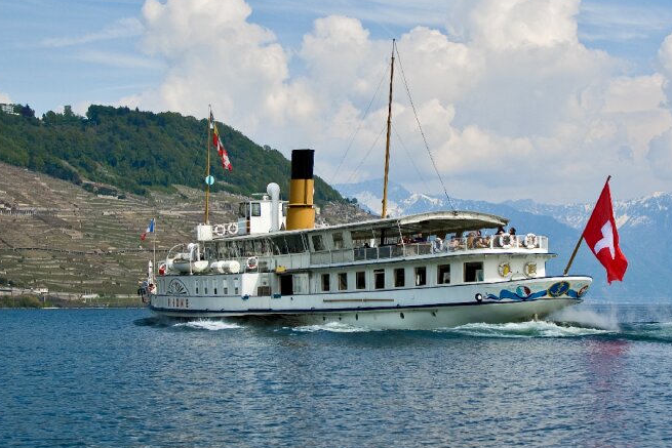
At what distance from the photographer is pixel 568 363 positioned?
51112 millimetres

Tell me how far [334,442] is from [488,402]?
30.5 feet

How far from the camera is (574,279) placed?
209 feet

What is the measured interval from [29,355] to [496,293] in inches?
1218

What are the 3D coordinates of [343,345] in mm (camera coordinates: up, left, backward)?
(-7377, -440, -61985)

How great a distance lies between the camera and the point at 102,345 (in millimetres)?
75180

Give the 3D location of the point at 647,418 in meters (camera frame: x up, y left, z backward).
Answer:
(-6.85, -10.94, -35.57)

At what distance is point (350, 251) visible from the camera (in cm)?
7307

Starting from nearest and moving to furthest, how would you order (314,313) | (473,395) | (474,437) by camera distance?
(474,437) → (473,395) → (314,313)

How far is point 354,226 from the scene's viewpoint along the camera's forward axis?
240ft

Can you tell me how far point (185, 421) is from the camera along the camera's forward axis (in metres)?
36.5

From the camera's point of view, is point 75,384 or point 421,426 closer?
point 421,426

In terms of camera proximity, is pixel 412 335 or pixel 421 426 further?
pixel 412 335

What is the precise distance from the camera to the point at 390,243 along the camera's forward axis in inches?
2875

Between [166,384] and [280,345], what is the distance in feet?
56.9

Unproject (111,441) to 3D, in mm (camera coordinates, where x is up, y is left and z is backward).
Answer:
(-6940, 7153, -33041)

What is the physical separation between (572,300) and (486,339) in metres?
7.61

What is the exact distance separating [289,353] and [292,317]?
1828 cm

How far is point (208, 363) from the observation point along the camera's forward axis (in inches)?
2194

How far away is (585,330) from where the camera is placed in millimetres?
69706

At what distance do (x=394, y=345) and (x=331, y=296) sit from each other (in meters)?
14.1

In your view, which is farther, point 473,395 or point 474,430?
point 473,395

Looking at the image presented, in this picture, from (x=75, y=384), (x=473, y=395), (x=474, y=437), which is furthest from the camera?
(x=75, y=384)
